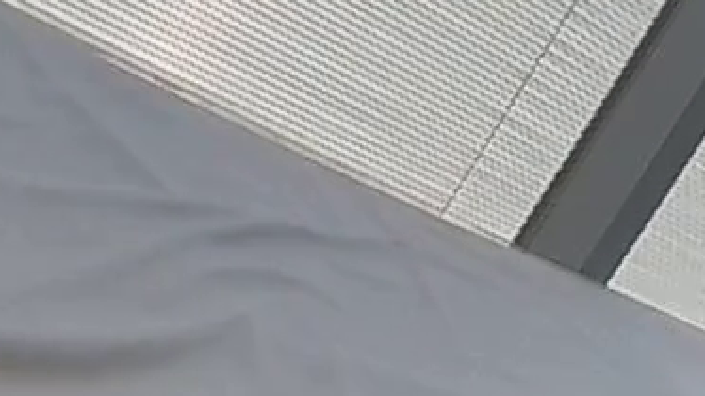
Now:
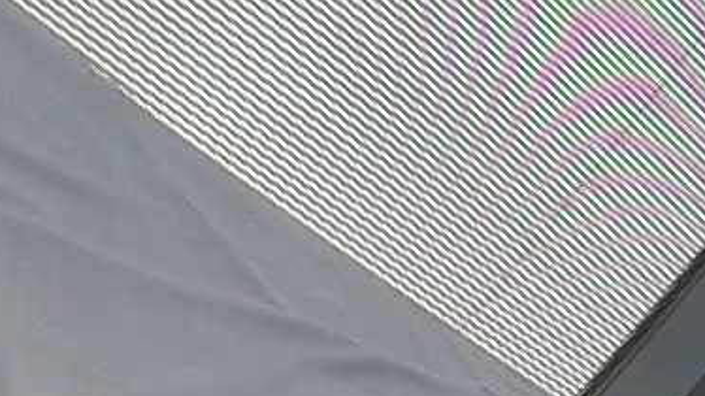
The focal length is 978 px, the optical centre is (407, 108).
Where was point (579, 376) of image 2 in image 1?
[537, 183]
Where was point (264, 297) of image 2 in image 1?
[157, 178]
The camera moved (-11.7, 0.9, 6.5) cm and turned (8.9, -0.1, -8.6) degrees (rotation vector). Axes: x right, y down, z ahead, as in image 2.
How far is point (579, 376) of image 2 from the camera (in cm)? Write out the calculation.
Same point in image 1: (537, 183)
Lens distortion: too large to triangulate
Depth ~ 143.7 cm
